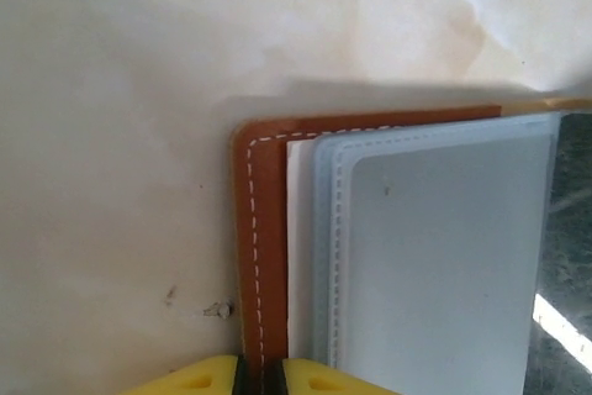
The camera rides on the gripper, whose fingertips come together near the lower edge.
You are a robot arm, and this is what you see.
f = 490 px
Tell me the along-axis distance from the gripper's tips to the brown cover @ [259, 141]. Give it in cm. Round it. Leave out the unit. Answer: 1
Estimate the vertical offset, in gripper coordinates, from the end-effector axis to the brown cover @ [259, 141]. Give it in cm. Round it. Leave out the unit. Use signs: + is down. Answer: -5
